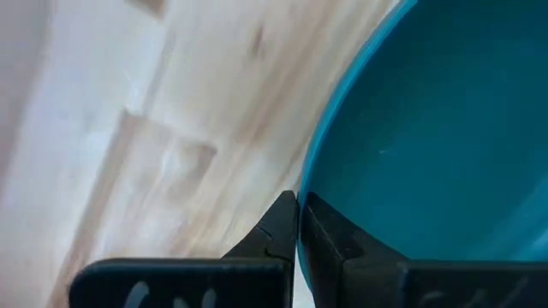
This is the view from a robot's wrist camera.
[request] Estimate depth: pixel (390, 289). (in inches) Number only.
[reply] 1.6
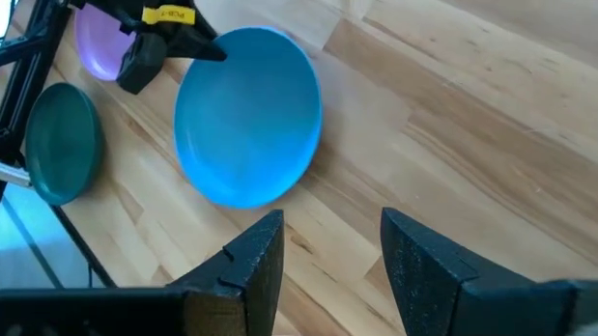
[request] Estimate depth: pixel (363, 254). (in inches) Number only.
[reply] 12.3
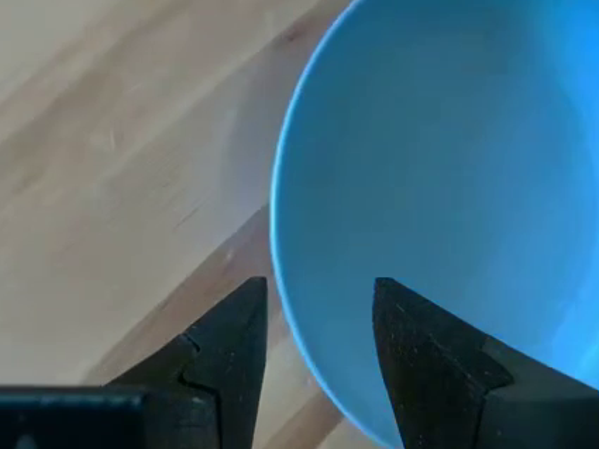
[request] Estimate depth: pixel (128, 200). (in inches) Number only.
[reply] 6.1
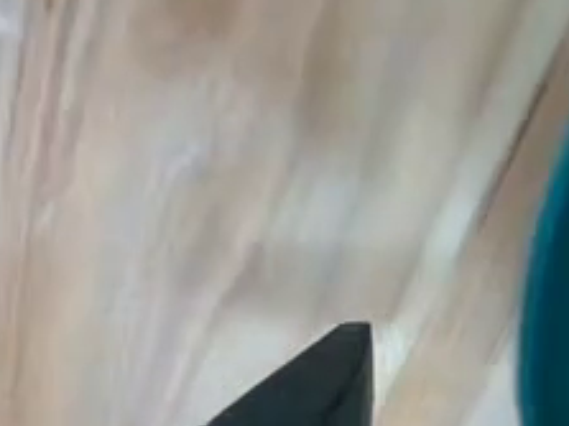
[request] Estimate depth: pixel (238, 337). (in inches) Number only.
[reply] 5.9
